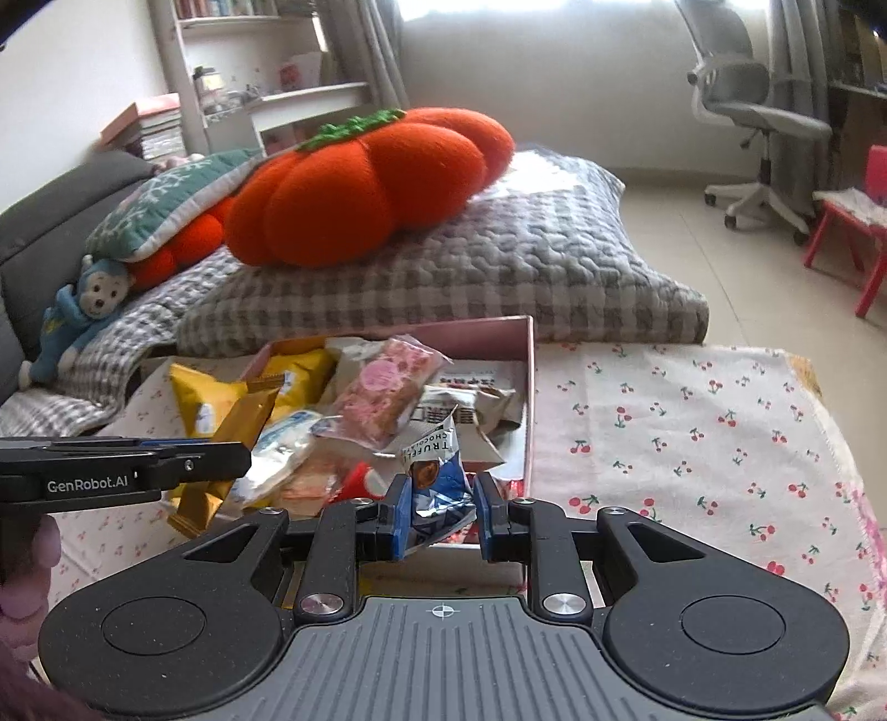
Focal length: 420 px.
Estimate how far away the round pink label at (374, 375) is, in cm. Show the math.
Actual size ≈ 2.8 cm
Edge pixels: (360, 377), (399, 373)
Size in the image = √((399 − 360)² + (377 − 373)²) = 39 px
Depth = focal length × actual size / size in the image = 420 × 2.8 / 39 = 30.2 cm
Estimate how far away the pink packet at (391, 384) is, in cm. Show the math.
Actual size ≈ 8.8 cm
Edge pixels: (348, 440), (423, 344)
Size in the image = √((423 − 348)² + (440 − 344)²) = 122 px
Depth = focal length × actual size / size in the image = 420 × 8.8 / 122 = 30.3 cm
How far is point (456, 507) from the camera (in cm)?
12.2
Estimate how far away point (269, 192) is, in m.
0.391
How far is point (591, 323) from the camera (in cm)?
34.7
